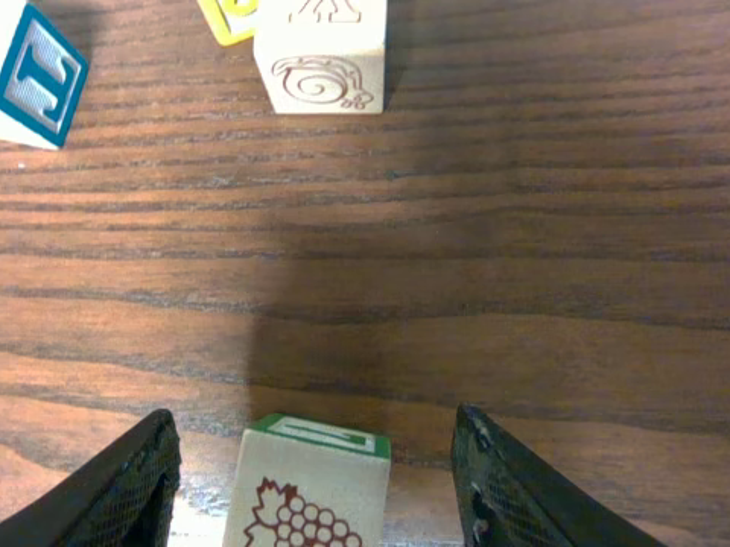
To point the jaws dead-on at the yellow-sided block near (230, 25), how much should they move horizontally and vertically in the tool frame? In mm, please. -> left: 22 millimeters, up: 77 millimeters
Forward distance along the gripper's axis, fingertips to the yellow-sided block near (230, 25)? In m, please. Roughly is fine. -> roughly 0.08 meters
